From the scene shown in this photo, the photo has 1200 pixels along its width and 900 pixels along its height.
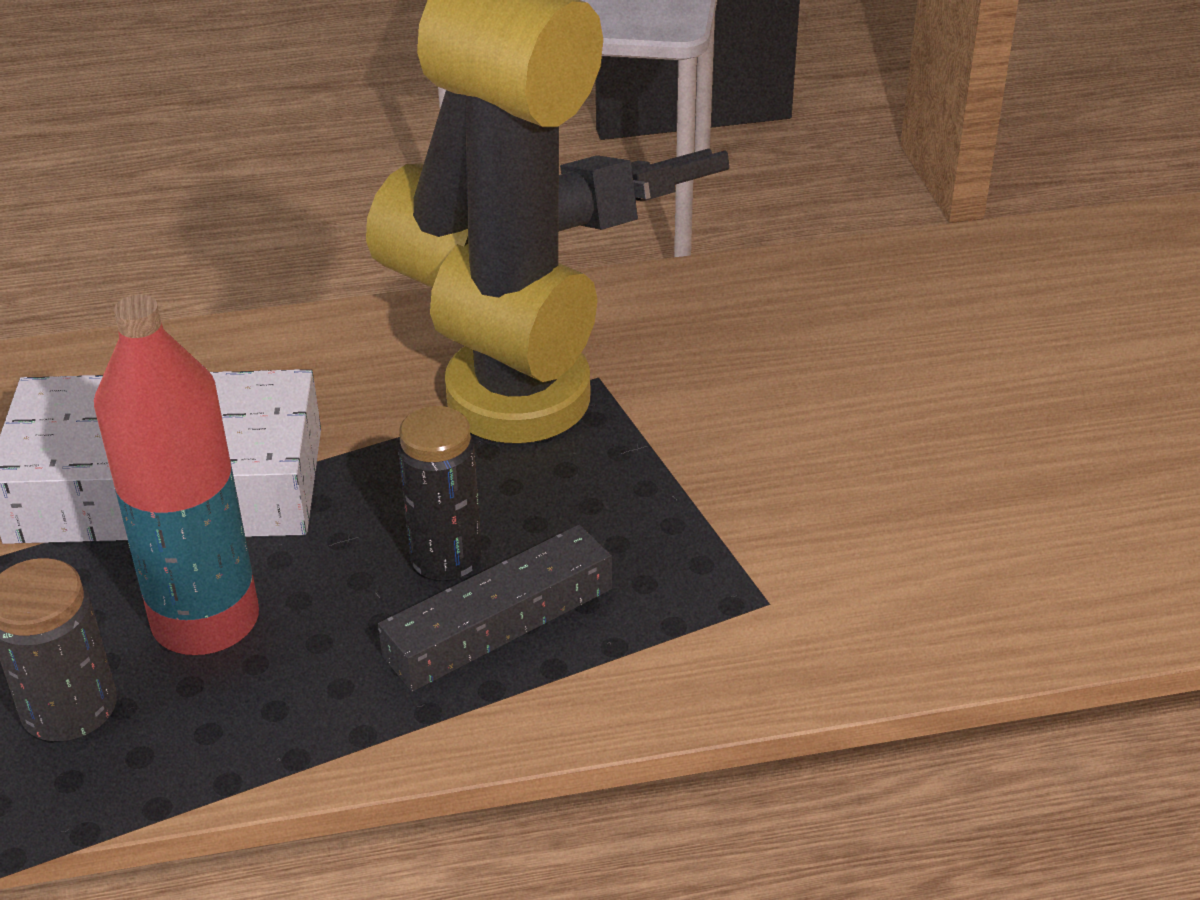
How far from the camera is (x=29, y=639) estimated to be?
4.144 ft

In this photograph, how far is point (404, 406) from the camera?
5.386 feet

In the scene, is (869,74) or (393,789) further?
(869,74)

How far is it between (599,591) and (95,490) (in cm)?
42.9

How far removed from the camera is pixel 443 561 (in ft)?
4.739

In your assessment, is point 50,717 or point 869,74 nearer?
point 50,717

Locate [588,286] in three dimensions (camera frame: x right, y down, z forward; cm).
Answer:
(-1.0, -14.5, 155.9)

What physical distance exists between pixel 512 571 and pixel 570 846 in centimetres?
78.2

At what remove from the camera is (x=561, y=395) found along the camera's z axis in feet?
5.234

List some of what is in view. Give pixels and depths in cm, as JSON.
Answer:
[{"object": "box", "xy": [495, 607], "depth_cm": 138.8}, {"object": "jar", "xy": [53, 651], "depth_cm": 127.3}]

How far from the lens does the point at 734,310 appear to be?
68.94 inches

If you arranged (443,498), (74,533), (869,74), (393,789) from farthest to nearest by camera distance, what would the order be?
(869,74), (74,533), (443,498), (393,789)

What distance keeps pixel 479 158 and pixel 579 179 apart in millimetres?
243

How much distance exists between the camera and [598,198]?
5.507 feet

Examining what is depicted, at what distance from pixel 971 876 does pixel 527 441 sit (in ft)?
2.808

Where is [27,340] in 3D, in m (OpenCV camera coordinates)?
(-0.561, -0.107, 1.724)

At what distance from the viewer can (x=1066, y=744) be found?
221.4 cm

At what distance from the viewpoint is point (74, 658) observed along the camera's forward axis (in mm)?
1289
